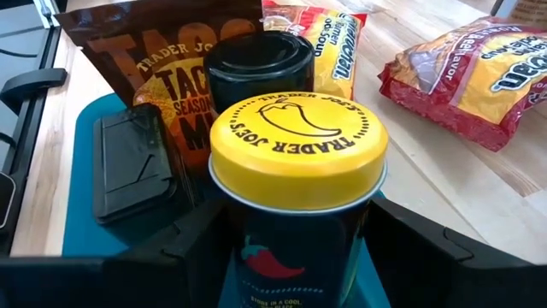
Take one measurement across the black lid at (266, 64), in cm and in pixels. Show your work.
Real span: about 4.2 cm
Edges: (207, 79), (314, 53)
Span in the image = sqrt((314 - 207)^2 + (79 - 53)^2) = 110 px
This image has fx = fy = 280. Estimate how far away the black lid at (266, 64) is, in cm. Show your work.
Distance = focal length * real span / span in the image = 280 * 4.2 / 110 = 10.7 cm
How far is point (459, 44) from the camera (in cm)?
20.4
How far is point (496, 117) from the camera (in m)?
0.17
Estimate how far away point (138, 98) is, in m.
0.13
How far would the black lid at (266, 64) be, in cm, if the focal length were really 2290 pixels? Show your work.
Distance = focal length * real span / span in the image = 2290 * 4.2 / 110 = 87.4 cm
